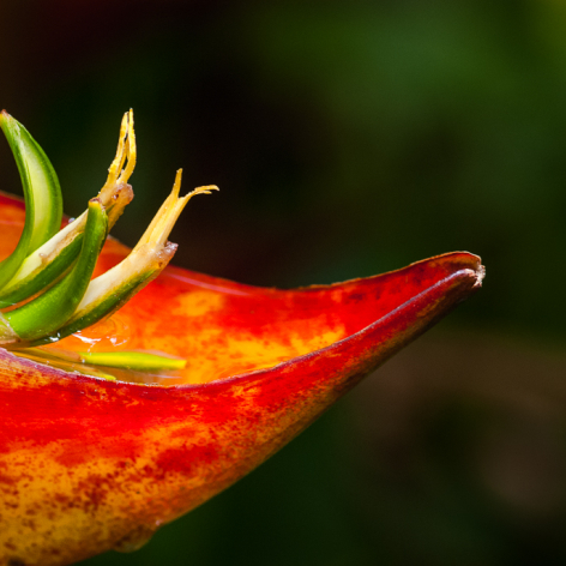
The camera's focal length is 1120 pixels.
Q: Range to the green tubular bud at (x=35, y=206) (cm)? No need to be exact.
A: 16 centimeters
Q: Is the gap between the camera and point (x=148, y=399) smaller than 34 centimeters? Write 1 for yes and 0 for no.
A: 1
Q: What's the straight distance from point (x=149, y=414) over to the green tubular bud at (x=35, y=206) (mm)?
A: 41 millimeters
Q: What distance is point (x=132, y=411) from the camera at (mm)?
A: 139 millimeters
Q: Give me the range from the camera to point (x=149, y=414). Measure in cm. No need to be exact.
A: 14 centimeters
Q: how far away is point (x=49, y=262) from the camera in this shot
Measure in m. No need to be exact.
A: 0.16 meters
